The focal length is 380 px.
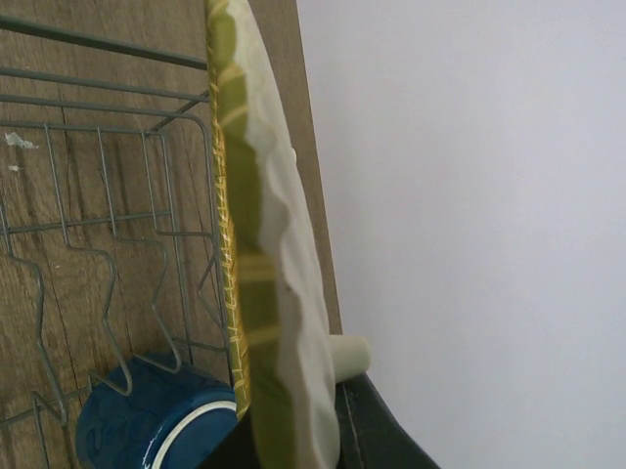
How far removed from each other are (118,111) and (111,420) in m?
0.211

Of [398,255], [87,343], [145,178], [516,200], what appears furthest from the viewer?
[398,255]

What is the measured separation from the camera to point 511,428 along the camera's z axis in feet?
1.209

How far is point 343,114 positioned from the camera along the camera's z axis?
41.8 centimetres

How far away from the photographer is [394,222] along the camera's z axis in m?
0.406

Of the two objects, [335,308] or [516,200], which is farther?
[335,308]

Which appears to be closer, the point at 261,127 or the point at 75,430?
the point at 261,127

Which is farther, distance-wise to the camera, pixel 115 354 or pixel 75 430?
pixel 115 354

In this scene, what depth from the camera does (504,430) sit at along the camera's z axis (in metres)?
0.374

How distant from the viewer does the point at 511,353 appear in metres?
0.354

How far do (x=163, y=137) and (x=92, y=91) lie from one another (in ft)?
0.190

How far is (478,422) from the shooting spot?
1.278ft

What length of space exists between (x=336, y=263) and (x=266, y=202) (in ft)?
1.353

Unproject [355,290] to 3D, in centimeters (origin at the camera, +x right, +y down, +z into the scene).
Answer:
(5.3, 6.8, 45.9)

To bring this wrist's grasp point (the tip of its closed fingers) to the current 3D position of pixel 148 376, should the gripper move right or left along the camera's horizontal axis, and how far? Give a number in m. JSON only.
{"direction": "left", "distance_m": 0.102}

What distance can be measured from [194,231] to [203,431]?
0.167 metres

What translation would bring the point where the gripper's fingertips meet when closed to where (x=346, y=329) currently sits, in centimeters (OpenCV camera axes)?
(4.3, 8.6, 38.6)

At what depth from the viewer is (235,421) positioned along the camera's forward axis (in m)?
0.231

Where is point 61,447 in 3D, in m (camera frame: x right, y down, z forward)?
(-0.168, 0.143, 0.253)

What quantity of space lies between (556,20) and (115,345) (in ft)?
1.320

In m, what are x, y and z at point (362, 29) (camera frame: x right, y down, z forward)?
(0.052, -0.207, 0.383)

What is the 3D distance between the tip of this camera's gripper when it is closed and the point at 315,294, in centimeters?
3.5

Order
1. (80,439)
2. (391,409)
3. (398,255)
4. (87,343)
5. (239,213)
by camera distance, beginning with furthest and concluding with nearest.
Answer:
(391,409) → (398,255) → (87,343) → (80,439) → (239,213)

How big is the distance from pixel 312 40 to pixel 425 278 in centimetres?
28.9

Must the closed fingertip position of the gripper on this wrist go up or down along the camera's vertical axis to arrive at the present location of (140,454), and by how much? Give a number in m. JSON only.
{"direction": "down", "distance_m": 0.079}

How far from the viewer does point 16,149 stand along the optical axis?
0.775 feet

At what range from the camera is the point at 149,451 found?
19.4 cm
